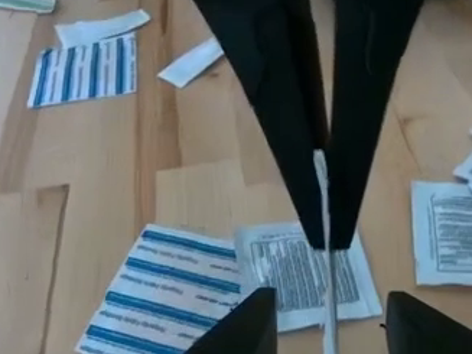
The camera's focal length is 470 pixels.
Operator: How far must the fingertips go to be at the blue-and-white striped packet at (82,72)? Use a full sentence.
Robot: From the end effector fingertips to the blue-and-white striped packet at (82,72) it is 25.4 cm.
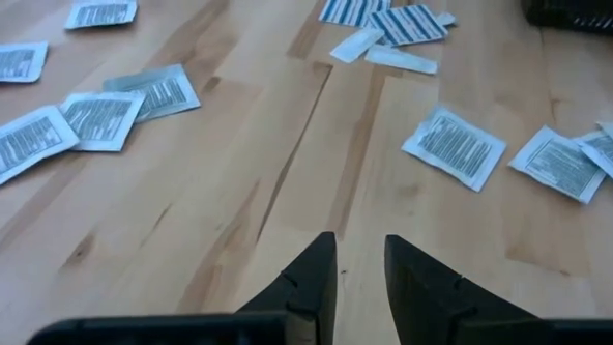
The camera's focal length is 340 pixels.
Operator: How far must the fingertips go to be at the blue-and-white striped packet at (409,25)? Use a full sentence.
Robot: From the end effector fingertips to the blue-and-white striped packet at (409,25) it is 27.6 cm.
